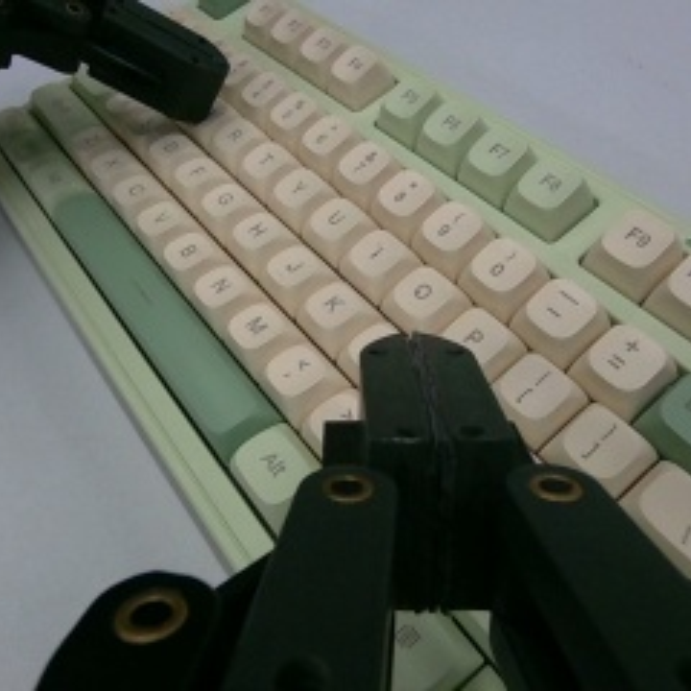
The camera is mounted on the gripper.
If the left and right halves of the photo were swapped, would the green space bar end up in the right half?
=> yes
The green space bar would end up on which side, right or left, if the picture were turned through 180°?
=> right
